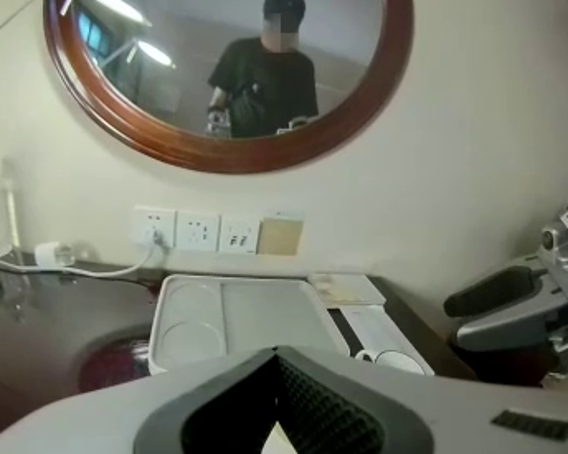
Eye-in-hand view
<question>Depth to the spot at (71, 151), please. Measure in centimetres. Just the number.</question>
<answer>40.4</answer>
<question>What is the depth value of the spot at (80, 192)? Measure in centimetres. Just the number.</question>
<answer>43.8</answer>
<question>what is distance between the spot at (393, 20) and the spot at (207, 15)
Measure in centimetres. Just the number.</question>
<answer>42.6</answer>
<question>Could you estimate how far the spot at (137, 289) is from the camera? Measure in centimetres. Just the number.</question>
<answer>45.3</answer>
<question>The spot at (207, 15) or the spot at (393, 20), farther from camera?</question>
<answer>spot at (393, 20)</answer>
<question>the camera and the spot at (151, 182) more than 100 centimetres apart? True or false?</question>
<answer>False</answer>
